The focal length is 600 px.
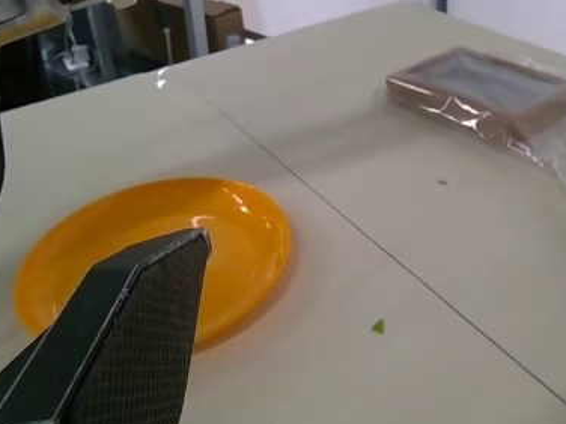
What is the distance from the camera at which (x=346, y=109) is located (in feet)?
2.147

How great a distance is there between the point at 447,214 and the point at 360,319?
0.448 ft

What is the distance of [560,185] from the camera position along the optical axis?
49.1 cm

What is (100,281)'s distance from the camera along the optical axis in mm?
77

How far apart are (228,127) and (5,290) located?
11.18 inches

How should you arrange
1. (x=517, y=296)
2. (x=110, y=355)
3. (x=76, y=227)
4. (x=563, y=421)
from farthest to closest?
1. (x=76, y=227)
2. (x=517, y=296)
3. (x=563, y=421)
4. (x=110, y=355)

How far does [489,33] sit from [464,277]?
1.660 ft

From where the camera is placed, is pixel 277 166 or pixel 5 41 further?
pixel 277 166

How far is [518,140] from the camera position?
0.556 meters

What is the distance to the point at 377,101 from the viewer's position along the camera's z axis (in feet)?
2.171

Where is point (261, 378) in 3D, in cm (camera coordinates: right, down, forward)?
(-1.2, 9.9, 36.0)

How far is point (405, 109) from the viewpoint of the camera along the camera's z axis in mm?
641

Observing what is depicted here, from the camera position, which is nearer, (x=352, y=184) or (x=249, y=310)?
(x=249, y=310)

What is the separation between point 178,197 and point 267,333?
0.168 metres

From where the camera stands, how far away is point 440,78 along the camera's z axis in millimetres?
632

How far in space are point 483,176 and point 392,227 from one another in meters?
0.110

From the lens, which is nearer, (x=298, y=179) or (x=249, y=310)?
(x=249, y=310)

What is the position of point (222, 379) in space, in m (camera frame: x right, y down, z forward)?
(-0.036, 0.100, 0.362)

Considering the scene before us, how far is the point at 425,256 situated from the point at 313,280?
3.33 inches

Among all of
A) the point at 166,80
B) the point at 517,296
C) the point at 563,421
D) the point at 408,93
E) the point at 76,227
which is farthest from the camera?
the point at 166,80

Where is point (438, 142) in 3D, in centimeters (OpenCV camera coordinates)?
(15.1, -6.8, 57.1)

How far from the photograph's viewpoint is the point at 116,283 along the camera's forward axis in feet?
0.243

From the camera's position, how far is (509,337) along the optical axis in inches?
14.31
